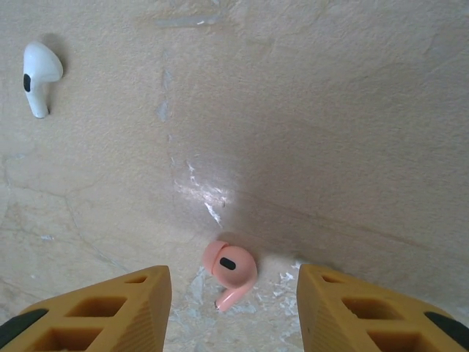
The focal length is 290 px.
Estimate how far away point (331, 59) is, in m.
0.085
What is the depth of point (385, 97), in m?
0.082
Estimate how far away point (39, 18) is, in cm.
12.2
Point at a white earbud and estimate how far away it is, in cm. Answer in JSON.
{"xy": [39, 73], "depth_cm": 11.5}
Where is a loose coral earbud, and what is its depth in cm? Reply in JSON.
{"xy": [229, 270], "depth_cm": 10.7}
